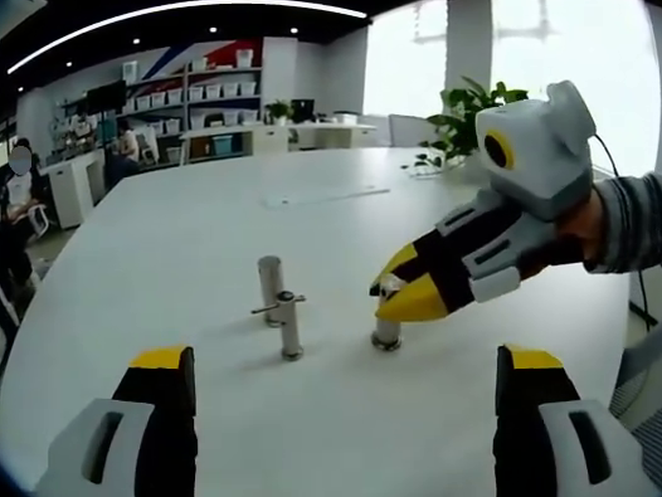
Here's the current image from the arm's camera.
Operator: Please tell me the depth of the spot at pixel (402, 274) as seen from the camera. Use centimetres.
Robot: about 18.9 cm
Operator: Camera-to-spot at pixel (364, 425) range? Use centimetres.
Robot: about 15.3 cm
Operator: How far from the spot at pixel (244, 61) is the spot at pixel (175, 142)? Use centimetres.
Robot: about 205.7 cm
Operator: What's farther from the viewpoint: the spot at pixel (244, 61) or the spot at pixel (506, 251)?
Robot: the spot at pixel (244, 61)
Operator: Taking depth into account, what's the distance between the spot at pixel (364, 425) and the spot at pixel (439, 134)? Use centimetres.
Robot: about 82.5 cm
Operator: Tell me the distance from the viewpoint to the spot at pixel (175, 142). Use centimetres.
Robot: about 403.1 cm
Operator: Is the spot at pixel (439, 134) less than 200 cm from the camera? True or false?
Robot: true
